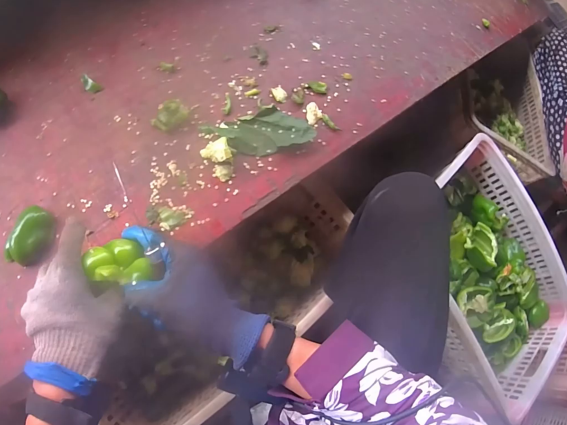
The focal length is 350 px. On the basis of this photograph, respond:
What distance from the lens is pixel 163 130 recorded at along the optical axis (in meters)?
0.421

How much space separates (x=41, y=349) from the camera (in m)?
0.243

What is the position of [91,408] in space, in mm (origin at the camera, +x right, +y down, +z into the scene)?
(-180, 192, 258)

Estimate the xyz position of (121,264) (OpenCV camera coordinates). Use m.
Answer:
(-0.154, 0.049, 0.302)

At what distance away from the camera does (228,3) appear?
1.748 ft

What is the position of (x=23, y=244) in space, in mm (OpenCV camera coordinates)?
(-311, 32, 329)

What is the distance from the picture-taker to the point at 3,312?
317 mm

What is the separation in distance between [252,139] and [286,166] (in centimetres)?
5.5

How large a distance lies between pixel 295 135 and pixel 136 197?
21.5 centimetres

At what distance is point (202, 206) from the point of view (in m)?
0.404

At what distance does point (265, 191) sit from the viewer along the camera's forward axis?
0.424 metres

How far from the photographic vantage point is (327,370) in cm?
27.1

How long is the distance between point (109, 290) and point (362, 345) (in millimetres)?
241

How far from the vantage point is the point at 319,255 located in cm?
63.0

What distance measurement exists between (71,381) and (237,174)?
302 millimetres

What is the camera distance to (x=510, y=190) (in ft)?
2.139

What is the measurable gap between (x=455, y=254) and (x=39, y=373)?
728 mm
